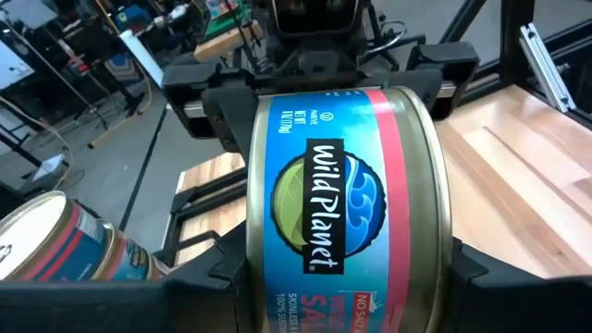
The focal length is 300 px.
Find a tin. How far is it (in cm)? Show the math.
Location: (350, 231)
Edges: (248, 209), (449, 209)
Apparent size = 449 − 248 = 201 px
Actual size ≈ 5.0 cm
Distance from the camera = focal length × actual size ÷ apparent size = 300 × 5.0 ÷ 201 = 7.5 cm
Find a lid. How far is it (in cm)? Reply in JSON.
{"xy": [28, 225], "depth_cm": 20.1}
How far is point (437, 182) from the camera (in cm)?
7.5
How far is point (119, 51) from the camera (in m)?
3.46
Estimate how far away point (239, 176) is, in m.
0.66
